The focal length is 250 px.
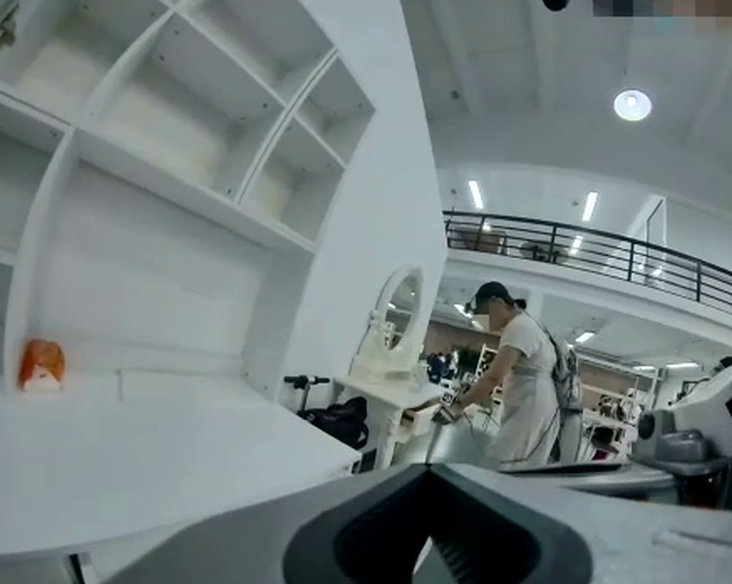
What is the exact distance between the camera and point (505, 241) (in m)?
3.86

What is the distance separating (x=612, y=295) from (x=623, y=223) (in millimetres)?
2863

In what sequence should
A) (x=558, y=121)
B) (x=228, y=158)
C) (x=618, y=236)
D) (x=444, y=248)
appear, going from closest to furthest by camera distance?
(x=228, y=158) → (x=444, y=248) → (x=618, y=236) → (x=558, y=121)

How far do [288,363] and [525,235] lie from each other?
4.29 meters

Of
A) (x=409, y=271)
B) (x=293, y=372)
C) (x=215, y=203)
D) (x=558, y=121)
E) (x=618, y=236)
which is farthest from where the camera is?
(x=558, y=121)

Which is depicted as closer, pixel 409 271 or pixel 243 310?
pixel 243 310

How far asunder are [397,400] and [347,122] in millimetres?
1250

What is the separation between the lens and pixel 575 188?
4011mm

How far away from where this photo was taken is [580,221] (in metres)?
4.60

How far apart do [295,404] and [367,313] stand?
0.64 meters

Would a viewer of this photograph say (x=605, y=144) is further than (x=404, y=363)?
Yes

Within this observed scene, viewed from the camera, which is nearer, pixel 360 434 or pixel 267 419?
pixel 267 419

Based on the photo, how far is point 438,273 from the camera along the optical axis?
224.6cm

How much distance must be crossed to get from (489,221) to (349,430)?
173.71 inches

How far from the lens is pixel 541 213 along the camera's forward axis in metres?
5.09

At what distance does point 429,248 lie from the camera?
200.6cm

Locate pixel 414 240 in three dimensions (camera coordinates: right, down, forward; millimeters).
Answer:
(333, -373, 1780)

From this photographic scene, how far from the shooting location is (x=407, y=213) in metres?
1.65

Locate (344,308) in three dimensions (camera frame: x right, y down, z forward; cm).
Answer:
(-11.2, 8.4, 131.0)

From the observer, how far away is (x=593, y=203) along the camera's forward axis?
397.3 centimetres

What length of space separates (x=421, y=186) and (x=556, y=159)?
3.76 metres

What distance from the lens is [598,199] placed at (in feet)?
12.62

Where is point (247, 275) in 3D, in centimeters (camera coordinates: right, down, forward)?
(-42.1, -6.7, 90.5)
